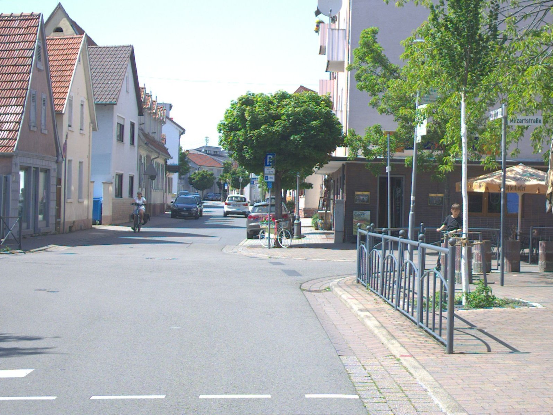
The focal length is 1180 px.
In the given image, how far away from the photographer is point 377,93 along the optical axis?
4033cm

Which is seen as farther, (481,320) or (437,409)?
(481,320)

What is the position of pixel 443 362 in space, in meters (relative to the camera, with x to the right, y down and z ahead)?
(1.45, 1.34, 10.30)

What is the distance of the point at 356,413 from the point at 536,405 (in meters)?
1.31

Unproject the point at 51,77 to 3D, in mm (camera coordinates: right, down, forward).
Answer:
(-7802, -4479, 41199)

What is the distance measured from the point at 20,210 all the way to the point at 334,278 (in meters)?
17.0

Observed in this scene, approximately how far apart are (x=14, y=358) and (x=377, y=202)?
2998cm

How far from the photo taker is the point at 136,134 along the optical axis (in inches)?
2417

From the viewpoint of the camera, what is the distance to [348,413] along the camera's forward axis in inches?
309

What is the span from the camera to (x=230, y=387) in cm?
910

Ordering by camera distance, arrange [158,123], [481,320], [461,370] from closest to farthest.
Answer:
[461,370] < [481,320] < [158,123]

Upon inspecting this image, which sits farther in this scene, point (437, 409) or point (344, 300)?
point (344, 300)

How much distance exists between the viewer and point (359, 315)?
50.6ft

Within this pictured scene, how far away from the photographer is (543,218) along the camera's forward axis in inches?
1582

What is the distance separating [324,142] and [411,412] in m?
29.4

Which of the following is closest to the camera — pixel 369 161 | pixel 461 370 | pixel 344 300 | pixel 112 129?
pixel 461 370

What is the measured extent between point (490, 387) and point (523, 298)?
7822 mm

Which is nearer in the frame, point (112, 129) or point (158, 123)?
point (112, 129)

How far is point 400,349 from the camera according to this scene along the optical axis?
11.2 m

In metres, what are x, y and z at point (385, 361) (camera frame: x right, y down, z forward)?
(0.98, 1.38, 10.65)

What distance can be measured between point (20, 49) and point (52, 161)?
159 inches

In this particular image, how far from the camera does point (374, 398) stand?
8537 millimetres

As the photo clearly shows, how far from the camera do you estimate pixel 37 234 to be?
39313mm
